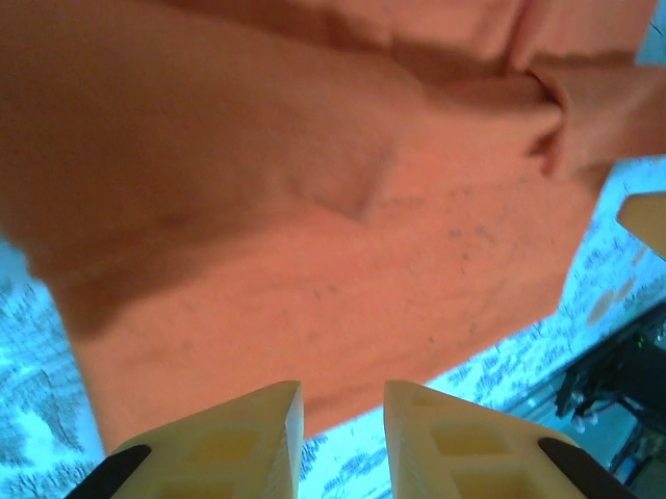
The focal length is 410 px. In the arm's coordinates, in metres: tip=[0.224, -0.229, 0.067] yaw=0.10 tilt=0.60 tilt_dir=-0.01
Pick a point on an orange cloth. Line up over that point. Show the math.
Orange cloth: pixel (331, 194)
Spot straight below the gripper: (259, 299)
Gap right in the image: about 0.021 m
Gap up in the image: about 0.033 m
Image right, in the arm's axes = (cos(yaw), sin(yaw)) = (cos(0.10), sin(0.10)) = (0.995, 0.100)
Image up, in the arm's axes = (-sin(yaw), cos(yaw)) = (-0.100, 0.995)
Move = gap right * image right + gap up * image up = 0.021 * (0.995, 0.100) + 0.033 * (-0.100, 0.995) = (0.018, 0.035) m
New position = tip + move = (0.224, -0.229) + (0.018, 0.035) = (0.242, -0.194) m
Length of the move = sqrt(0.018^2 + 0.035^2) = 0.039 m
Lined up before moving (within 0.02 m)? 0.039 >= 0.02, so no
